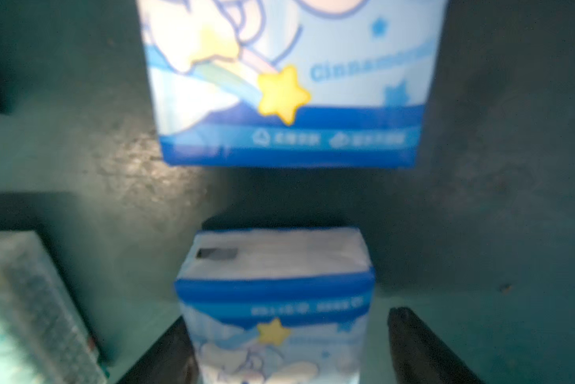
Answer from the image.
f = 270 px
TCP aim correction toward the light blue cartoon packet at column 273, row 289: Left 0.5 cm / up 3.6 cm
